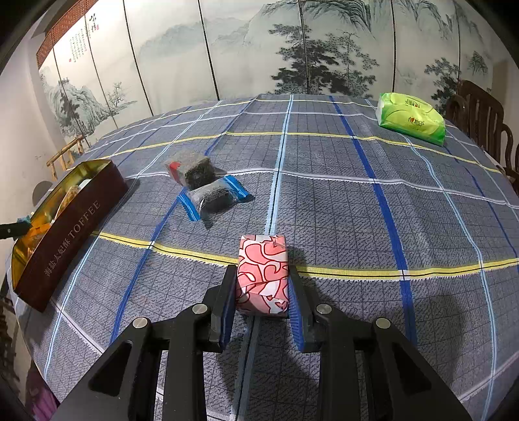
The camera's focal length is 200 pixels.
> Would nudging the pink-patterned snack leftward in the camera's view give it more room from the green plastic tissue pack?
Yes
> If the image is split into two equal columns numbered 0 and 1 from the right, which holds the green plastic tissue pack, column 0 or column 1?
Column 0
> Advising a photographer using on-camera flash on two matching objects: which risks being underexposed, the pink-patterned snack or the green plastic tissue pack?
The green plastic tissue pack
